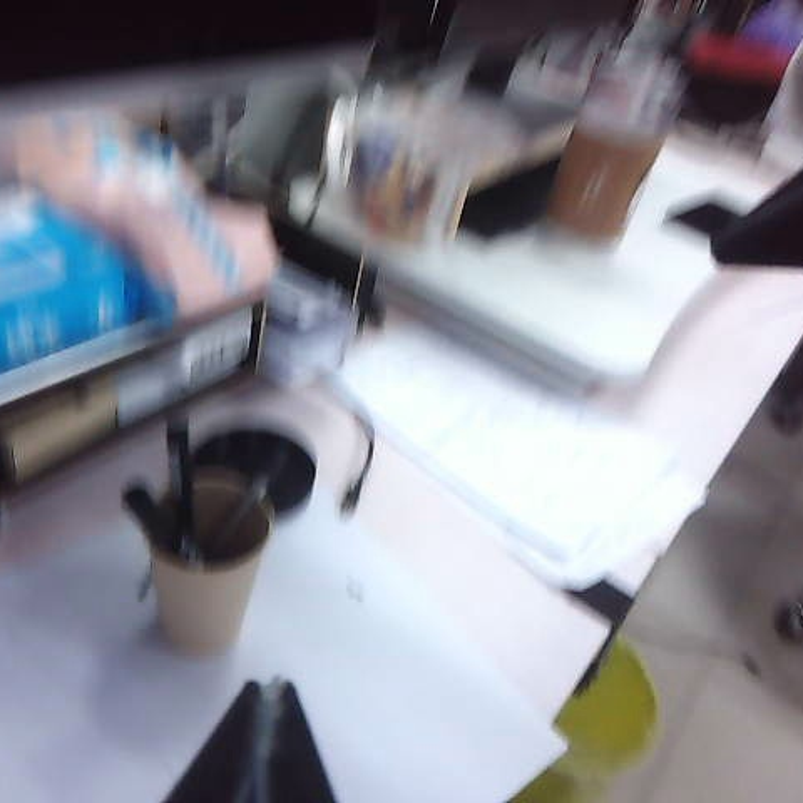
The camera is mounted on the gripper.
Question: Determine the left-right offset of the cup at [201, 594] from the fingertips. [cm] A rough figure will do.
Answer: 8 to the left

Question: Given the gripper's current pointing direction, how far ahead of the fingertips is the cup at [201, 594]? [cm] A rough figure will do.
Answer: 26

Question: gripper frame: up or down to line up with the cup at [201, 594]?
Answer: down

